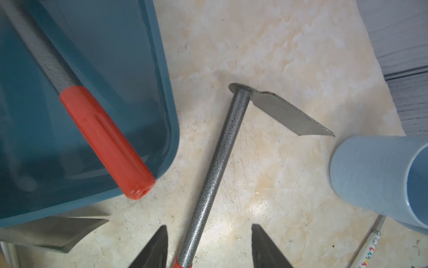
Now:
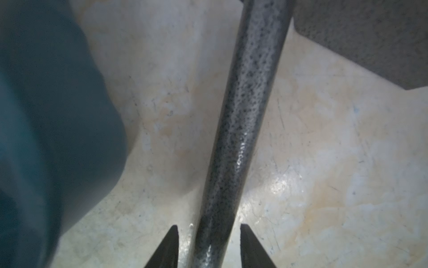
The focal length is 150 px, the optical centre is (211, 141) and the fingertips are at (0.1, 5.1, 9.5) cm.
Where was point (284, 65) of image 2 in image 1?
[248, 117]
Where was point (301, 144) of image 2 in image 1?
[254, 153]
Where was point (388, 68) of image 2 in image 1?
[289, 125]
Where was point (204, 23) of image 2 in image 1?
[216, 95]
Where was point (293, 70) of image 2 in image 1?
[252, 120]
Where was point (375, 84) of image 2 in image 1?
[286, 131]
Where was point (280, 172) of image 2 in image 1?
[244, 166]
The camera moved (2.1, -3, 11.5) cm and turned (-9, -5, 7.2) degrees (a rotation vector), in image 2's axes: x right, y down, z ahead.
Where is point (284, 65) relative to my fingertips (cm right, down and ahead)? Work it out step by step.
Match in image 1: (248, 117)
Lens distortion: small
Corrected for the turn = (248, 117) rotated by (9, 5, -7.2) degrees = (259, 85)
Disparity in x = 259 - 284 = -25 px
Pixels from centre = 259 - 211 = 48 px
Depth = (focal length * move right - pixels from centre * move ahead) / disparity = (150 * 2.1 - 48 * 11.5) / (-25) = (315 - 552) / (-25) = -237 / (-25) = 9.5 cm
Right of the camera ~ 4.7 cm
Down from the camera ~ -4.5 cm
From the fingertips = (right, down, depth) - fingertips = (4.7, -4.5, 9.5) - (0.1, 5.1, 9.5) = (4.6, -9.6, 0.0) cm
Between the fingers? no
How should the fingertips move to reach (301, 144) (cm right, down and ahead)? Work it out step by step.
Match in image 1: (254, 153)
Lens distortion: small
Corrected for the turn = (254, 153) rotated by (9, 5, -7.2) degrees = (268, 123)
Disparity in x = 268 - 301 = -33 px
Pixels from centre = 268 - 211 = 57 px
Depth = (focal length * move right - pixels from centre * move ahead) / disparity = (150 * 2.1 - 57 * 11.5) / (-33) = (315 - 655.5) / (-33) = -340.5 / (-33) = 10.3 cm
Right of the camera = (x - centre x) * depth / focal length = (301 - 211) * 10.3 / 150 = 6.2 cm
Down from the camera = (y - centre y) * depth / focal length = (144 - 141) * 10.3 / 150 = 0.2 cm
From the fingertips = (right, down, depth) - fingertips = (6.2, 0.2, 10.3) - (0.1, 5.1, 9.5) = (6.1, -4.9, 0.8) cm
Between the fingers? no
